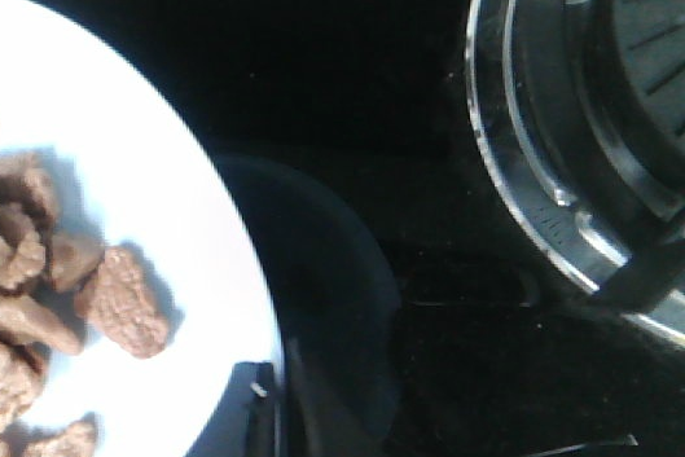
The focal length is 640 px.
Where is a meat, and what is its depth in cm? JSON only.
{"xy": [117, 300], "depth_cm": 13.8}
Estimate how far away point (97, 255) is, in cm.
14.1
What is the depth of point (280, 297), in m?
0.20
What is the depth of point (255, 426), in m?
0.09
